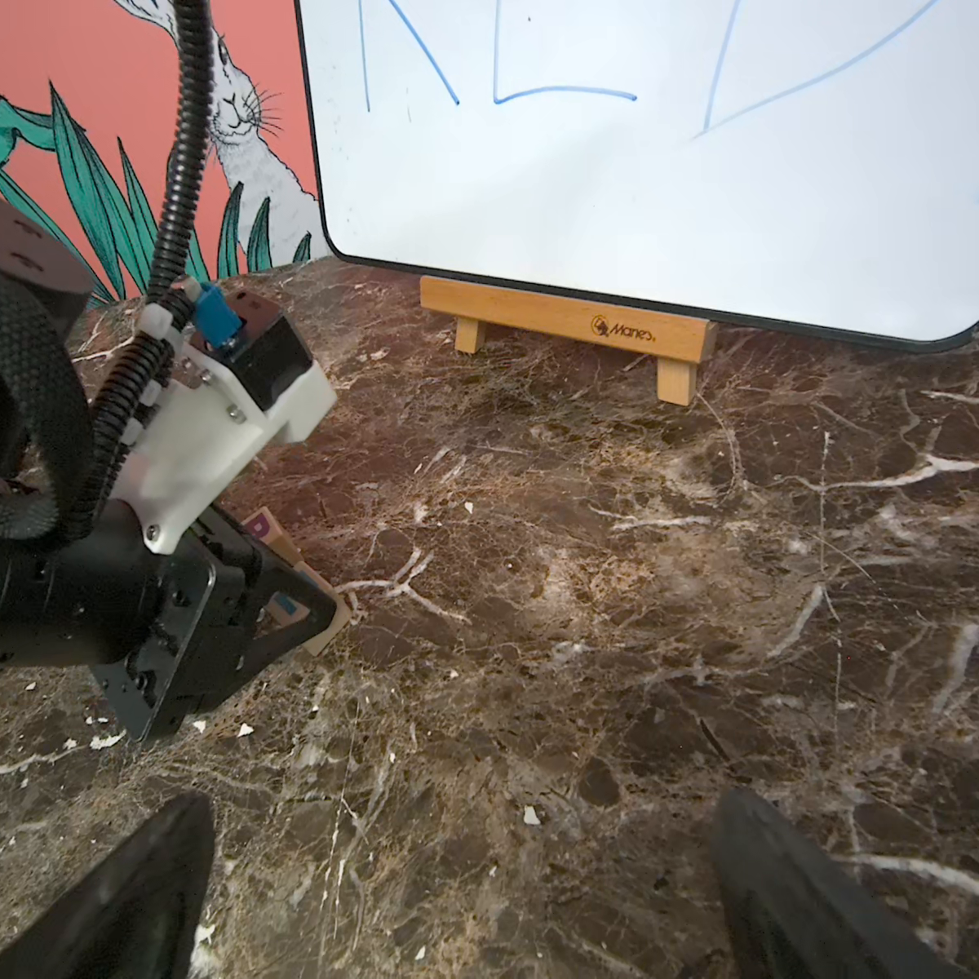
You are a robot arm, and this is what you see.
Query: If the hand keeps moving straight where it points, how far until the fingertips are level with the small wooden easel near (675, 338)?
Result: 235mm.
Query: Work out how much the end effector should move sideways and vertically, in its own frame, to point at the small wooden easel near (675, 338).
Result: 116mm to the right, then 31mm up.
